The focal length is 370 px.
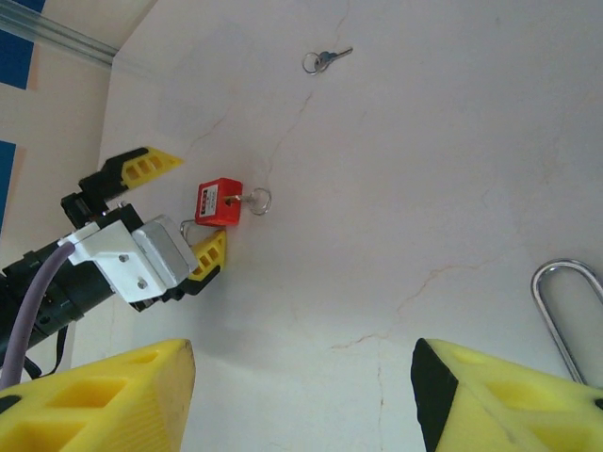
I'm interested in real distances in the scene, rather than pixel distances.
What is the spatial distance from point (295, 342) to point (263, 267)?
0.216 ft

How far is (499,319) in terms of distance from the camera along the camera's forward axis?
0.536ft

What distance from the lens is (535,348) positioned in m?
0.15

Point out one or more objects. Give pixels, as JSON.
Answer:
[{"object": "ring", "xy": [325, 61]}]

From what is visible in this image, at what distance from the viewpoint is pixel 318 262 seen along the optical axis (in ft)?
0.82

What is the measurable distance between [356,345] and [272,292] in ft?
0.28

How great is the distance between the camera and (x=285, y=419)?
0.824 feet

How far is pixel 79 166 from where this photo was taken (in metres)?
0.74

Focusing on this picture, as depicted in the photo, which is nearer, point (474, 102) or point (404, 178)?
point (474, 102)

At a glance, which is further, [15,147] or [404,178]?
[15,147]

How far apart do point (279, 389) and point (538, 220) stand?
0.637 feet

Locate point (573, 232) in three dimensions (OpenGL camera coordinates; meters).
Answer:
(0.111, -0.002, -0.148)

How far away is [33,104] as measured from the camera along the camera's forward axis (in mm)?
696

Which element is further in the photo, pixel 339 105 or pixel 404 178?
pixel 339 105

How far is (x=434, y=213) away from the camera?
0.19m

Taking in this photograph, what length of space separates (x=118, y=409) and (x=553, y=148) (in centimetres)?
18.1

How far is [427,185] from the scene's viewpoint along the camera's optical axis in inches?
7.83

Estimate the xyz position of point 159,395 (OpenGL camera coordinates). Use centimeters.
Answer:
(-2.8, -3.4, -7.3)
